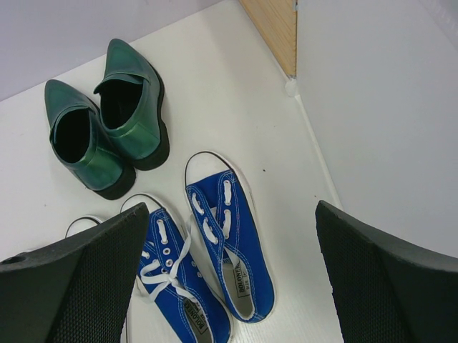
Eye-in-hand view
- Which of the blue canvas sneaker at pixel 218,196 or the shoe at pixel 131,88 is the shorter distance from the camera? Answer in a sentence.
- The blue canvas sneaker at pixel 218,196 and the shoe at pixel 131,88 differ in depth, and the closer of them is the blue canvas sneaker.
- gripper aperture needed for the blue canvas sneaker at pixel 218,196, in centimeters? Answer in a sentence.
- The width across the blue canvas sneaker at pixel 218,196 works out to 7.3cm.
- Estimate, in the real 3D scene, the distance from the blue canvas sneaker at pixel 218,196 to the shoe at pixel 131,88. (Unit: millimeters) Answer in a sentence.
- The segment joining the blue canvas sneaker at pixel 218,196 and the shoe at pixel 131,88 has a length of 251mm.
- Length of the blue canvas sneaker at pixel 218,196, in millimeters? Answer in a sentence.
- The true length of the blue canvas sneaker at pixel 218,196, not its pixel size, is 245mm.
